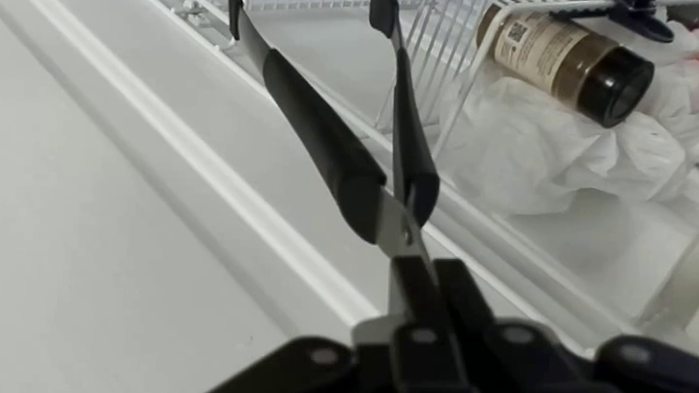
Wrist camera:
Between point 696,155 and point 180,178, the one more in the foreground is point 180,178.
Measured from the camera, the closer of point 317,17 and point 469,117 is point 469,117.
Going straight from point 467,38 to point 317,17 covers 0.213 metres.
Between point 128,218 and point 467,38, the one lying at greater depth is point 467,38.
